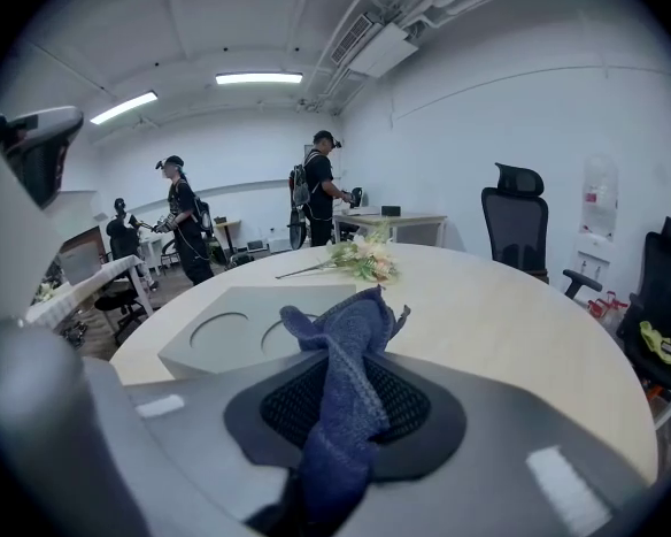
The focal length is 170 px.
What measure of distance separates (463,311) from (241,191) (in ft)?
14.069

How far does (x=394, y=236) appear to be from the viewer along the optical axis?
267.9 cm

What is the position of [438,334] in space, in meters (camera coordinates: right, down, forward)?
(0.152, 0.099, 0.225)

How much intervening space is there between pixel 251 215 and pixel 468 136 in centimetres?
410.2

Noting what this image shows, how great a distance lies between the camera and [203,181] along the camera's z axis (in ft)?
9.829

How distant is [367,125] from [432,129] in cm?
157.3

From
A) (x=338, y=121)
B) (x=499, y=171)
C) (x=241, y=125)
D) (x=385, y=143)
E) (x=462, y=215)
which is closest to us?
(x=499, y=171)

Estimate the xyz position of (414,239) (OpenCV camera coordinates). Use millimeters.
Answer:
(1143, -417, 2354)

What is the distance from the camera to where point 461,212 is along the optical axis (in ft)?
5.223

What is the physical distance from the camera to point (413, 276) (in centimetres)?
41.1

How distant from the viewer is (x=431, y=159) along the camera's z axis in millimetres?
1750

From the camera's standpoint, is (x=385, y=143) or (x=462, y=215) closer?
(x=462, y=215)

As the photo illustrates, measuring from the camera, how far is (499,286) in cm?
30.4

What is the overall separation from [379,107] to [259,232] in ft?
11.631

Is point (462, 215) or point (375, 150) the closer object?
point (462, 215)

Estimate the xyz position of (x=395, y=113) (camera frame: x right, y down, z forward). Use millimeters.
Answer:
(875, -2339, 1975)

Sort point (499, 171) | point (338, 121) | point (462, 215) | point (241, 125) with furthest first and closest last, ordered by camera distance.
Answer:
point (338, 121) → point (241, 125) → point (462, 215) → point (499, 171)

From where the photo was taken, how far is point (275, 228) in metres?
3.975

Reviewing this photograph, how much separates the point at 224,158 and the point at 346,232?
312.5 cm

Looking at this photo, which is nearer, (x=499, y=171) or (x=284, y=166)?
(x=499, y=171)

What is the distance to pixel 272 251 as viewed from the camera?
3753 millimetres

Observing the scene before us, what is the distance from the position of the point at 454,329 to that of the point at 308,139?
450.4 cm

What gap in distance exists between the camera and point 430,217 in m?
1.602
